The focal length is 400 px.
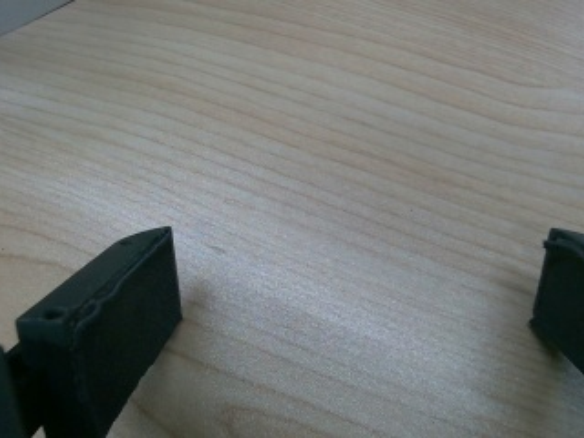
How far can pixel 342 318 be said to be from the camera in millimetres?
97

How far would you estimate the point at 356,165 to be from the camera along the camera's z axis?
117mm

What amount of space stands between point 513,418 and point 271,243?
0.070 metres

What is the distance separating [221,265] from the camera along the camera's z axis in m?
0.106

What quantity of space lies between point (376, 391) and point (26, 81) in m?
0.150

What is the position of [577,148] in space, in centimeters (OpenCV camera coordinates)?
(8.7, -2.1, 11.4)

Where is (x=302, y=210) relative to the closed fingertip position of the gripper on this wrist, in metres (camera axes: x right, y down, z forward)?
(-0.014, -0.009, 0.000)

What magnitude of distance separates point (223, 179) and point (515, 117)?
0.093 m

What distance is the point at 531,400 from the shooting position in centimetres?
8.5

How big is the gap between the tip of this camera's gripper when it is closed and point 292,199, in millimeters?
20

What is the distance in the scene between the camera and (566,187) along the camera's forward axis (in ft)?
0.355

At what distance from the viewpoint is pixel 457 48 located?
0.448ft

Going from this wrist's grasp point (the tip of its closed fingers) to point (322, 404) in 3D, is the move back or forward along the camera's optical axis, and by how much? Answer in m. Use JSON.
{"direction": "back", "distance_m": 0.023}

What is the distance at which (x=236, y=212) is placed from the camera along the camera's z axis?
0.113 m

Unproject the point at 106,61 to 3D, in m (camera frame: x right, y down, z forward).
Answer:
(-0.065, -0.056, 0.144)

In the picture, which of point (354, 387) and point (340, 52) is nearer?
point (354, 387)

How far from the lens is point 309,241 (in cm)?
10.7

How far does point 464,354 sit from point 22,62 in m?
0.171

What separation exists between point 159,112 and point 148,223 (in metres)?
0.040

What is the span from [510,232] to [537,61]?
70 millimetres

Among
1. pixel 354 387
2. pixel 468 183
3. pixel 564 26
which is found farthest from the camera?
pixel 564 26

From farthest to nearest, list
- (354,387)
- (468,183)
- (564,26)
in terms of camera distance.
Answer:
(564,26) > (468,183) > (354,387)

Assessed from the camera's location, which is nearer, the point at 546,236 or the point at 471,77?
the point at 546,236

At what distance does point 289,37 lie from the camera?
14.4 cm

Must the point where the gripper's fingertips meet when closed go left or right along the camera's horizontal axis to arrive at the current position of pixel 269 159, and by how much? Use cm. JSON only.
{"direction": "left", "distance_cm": 2.4}

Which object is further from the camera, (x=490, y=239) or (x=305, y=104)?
(x=305, y=104)

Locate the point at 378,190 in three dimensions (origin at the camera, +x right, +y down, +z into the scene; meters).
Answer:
(0.025, -0.008, 0.113)
